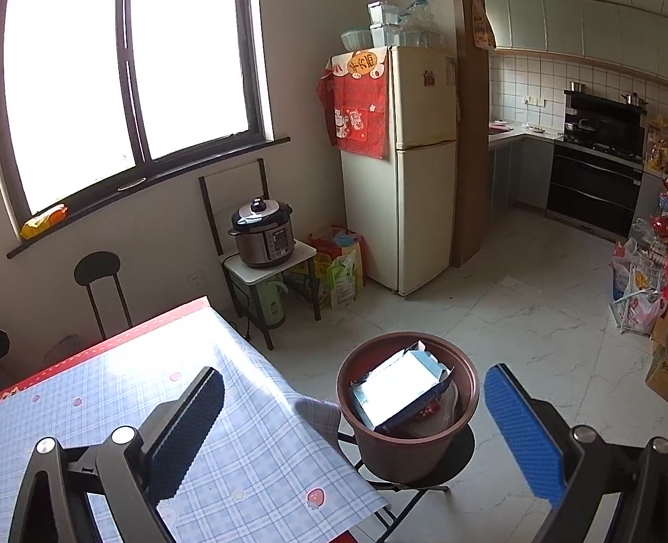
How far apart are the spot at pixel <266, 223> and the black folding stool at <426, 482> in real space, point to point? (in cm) It comes to 112.6 centimetres.
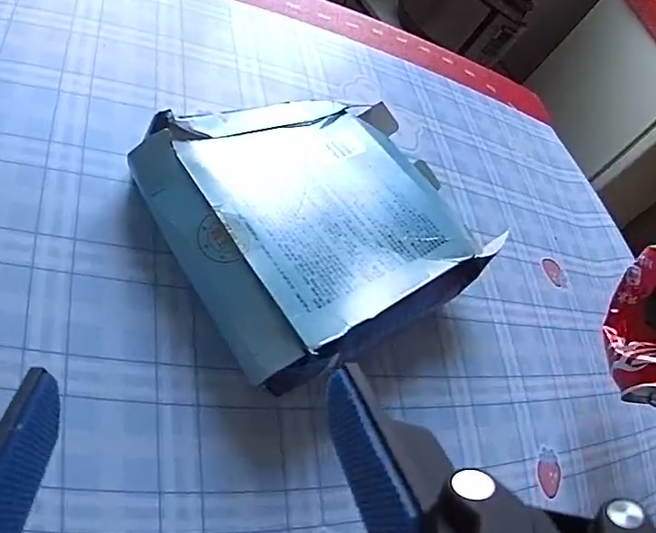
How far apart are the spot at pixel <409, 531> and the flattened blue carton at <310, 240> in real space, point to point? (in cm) It comes to 16.7 centimetres.
